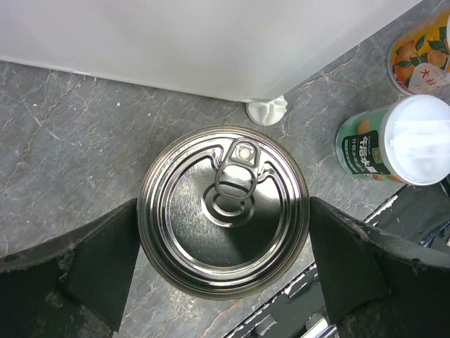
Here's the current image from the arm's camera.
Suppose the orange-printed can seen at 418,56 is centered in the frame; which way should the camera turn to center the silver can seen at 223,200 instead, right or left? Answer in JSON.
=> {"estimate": "left"}
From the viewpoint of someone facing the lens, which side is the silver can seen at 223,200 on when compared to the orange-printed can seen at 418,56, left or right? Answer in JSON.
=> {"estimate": "right"}
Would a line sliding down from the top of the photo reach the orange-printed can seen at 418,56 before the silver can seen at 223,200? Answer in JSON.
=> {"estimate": "yes"}
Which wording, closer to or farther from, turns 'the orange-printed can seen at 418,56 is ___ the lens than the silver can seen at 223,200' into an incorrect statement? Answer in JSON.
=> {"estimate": "closer to"}
